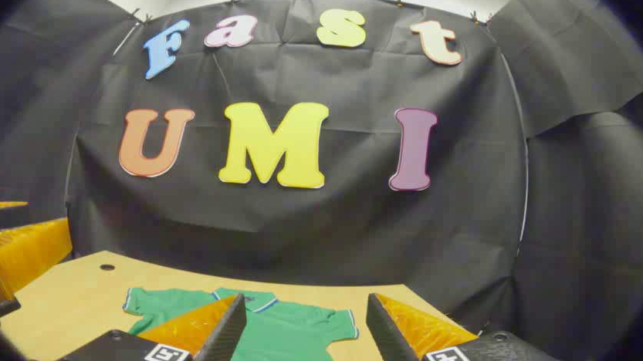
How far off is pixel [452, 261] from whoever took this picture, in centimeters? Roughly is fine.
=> 72
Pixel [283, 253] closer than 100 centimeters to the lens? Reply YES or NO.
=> YES
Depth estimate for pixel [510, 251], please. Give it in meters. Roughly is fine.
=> 0.68
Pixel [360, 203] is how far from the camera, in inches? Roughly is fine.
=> 30
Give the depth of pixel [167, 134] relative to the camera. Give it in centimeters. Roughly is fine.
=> 76
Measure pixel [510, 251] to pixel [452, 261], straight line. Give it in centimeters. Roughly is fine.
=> 25
